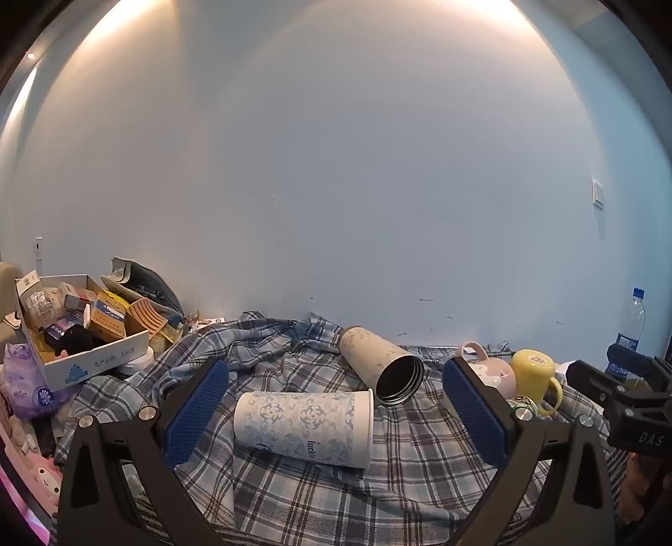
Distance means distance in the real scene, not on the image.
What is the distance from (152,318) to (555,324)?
107.1 cm

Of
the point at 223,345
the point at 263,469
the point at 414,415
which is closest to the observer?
the point at 263,469

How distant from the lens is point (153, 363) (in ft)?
0.877

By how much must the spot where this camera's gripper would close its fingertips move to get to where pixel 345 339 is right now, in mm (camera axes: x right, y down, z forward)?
(17, 67, 327)

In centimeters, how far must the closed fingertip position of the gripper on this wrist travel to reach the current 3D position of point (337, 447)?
13.0

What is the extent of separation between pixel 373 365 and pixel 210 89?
2.331 feet

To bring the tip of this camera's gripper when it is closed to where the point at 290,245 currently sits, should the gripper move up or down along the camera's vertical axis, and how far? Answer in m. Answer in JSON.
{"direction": "up", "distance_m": 0.114}

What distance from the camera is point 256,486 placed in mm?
182

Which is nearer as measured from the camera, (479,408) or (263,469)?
(479,408)

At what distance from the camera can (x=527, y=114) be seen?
48.5 cm

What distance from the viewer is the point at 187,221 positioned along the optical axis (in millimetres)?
516

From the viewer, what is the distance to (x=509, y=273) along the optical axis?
0.566m

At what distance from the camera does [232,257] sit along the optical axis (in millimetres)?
536

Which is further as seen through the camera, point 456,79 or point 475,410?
point 456,79

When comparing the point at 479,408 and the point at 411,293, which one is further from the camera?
the point at 411,293

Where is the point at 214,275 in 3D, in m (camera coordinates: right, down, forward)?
(-0.276, -0.017, 0.541)

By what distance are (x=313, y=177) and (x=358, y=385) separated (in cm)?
41.4

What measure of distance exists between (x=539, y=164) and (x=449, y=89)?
0.336m

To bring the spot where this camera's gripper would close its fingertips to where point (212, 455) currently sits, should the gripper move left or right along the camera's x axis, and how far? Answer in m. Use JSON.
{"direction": "left", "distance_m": 0.128}

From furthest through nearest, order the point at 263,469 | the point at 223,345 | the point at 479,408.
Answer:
the point at 223,345 → the point at 263,469 → the point at 479,408

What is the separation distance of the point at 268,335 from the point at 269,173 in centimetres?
33.7

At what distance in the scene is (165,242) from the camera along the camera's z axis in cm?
52.1

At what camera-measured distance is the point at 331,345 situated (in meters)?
0.511

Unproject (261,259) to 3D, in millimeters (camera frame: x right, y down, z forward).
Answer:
(-162, -50, 540)

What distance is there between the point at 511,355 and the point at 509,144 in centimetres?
54.2

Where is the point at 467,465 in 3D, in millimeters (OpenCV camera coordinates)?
(153, 215, 217)

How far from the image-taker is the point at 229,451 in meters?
0.211
